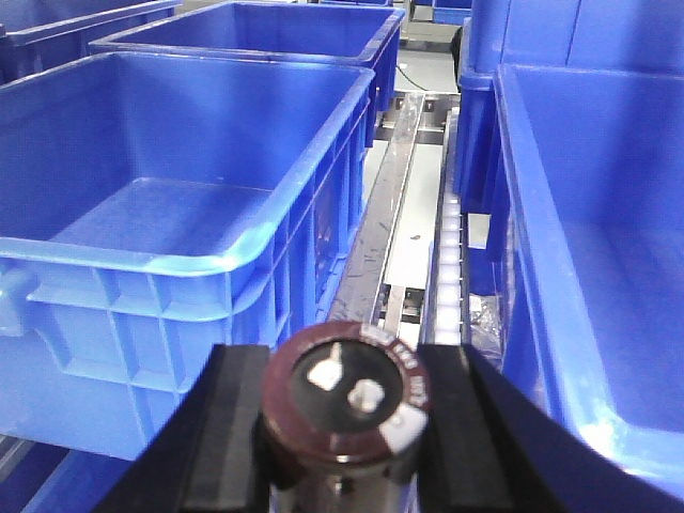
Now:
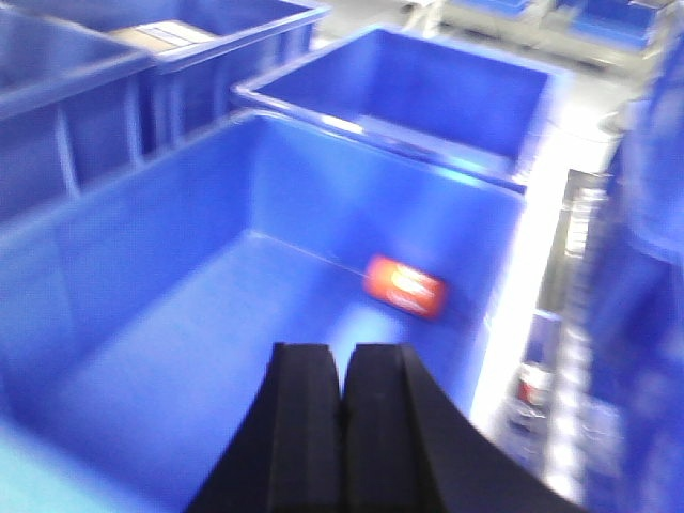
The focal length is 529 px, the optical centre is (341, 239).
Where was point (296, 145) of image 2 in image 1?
[158, 76]
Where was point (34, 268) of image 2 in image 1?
out of view
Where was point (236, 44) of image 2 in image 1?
[94, 21]
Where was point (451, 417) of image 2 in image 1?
on the gripper
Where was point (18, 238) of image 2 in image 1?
out of view
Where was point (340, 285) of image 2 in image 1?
[231, 198]
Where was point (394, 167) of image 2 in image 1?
[249, 71]
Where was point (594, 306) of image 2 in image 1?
[461, 168]
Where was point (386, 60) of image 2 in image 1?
[249, 30]
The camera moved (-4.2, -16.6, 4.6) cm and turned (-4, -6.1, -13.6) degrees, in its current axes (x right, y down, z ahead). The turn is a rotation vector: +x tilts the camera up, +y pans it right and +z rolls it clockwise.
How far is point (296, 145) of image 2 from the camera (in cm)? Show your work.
In image 1: (158, 76)
Lens distortion: small
Without the rotation = (158, 76) rotated by (4, 6.1, 13.6) degrees = (262, 8)
Shift in y = 8 - 145 = -137 px
Pixels from centre = 8 - 239 = -231 px
Depth = (focal length * move down - pixels from centre * move ahead) / shift = (529 * (-16.6) - (-231) * 4.6) / (-137) = (-8781.4 - (-1062.6)) / (-137) = -7718.8 / (-137) = 56.3 cm
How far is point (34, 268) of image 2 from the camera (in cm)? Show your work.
In image 1: out of view, so can't triangulate
Depth by eye: about 35.8 cm
